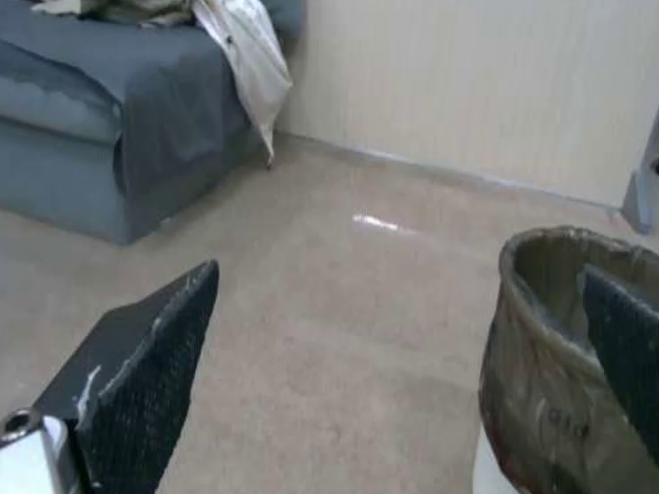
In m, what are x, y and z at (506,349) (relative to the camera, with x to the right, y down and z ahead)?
(0.188, 0.083, 0.453)

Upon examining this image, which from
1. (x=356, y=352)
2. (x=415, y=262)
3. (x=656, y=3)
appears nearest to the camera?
(x=356, y=352)

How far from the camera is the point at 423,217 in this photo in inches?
46.47

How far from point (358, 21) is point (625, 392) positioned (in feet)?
4.630

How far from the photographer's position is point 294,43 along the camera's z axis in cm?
146.4

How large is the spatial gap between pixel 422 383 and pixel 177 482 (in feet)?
1.270

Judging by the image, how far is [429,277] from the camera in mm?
962

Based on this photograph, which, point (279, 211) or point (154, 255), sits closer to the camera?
point (154, 255)

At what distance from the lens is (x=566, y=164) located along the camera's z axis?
4.516ft

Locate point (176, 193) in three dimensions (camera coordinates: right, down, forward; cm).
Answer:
(-35.2, -9.1, 102.9)

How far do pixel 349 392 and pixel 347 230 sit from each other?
0.455 metres

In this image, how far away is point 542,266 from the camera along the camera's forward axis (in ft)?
1.767

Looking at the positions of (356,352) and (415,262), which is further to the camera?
(415,262)

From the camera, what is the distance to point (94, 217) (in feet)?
2.950

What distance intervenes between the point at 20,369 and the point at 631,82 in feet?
5.123

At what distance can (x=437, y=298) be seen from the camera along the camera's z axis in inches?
35.36

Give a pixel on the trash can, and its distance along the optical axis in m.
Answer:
[578, 397], 0.373 m

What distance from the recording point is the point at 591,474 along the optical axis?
1.244 feet
